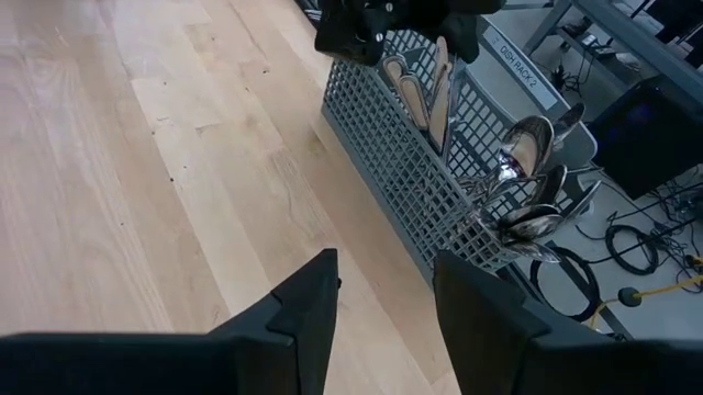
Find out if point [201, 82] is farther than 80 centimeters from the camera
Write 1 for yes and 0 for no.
0

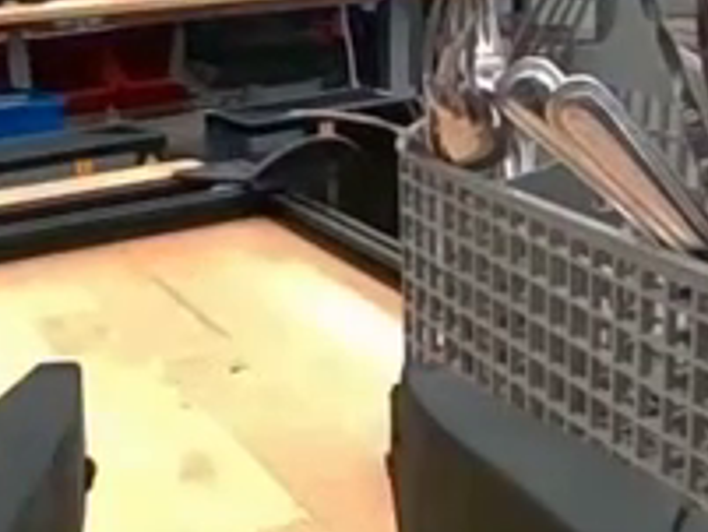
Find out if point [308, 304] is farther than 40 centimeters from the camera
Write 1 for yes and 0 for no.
1

